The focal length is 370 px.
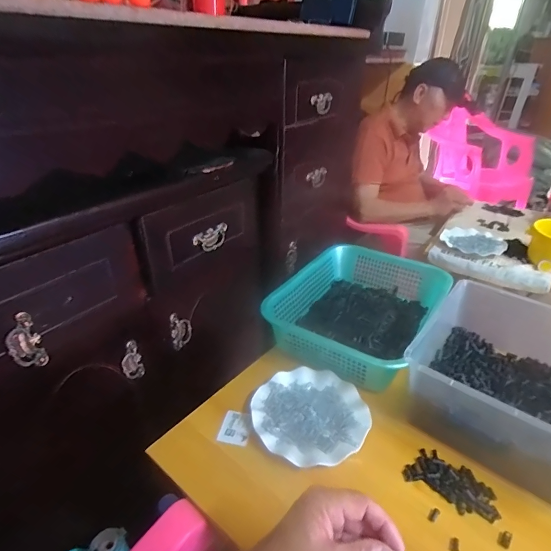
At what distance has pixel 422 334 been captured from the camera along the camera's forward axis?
56.8 centimetres

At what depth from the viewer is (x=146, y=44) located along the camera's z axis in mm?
495

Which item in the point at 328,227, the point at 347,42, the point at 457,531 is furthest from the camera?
the point at 328,227

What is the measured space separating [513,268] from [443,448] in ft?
2.210

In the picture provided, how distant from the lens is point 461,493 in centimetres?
50.0

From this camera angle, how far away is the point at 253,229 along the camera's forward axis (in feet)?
2.744

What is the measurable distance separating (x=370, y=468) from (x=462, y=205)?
1128 mm

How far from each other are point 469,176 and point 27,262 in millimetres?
2099

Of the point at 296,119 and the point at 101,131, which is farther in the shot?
the point at 296,119

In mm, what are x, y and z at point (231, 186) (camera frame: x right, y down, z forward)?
(-86, -174, 711)

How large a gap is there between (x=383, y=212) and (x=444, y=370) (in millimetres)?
820

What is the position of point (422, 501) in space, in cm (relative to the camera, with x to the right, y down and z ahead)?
(20.0, 30.7, 49.7)

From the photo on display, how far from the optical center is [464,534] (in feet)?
1.520

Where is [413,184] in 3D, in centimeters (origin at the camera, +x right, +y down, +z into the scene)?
(56.2, -37.0, 148.8)

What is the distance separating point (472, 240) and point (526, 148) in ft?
4.782

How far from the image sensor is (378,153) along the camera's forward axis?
1314mm

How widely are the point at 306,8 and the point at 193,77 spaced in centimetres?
56.0

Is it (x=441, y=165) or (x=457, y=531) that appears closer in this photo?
(x=457, y=531)

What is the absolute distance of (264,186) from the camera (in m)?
0.801

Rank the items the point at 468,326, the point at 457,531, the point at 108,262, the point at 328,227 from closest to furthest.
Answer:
the point at 457,531 < the point at 108,262 < the point at 468,326 < the point at 328,227

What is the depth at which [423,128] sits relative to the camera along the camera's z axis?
1360 millimetres

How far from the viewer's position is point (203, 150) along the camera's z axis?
27.88 inches

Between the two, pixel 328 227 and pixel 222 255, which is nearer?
pixel 222 255
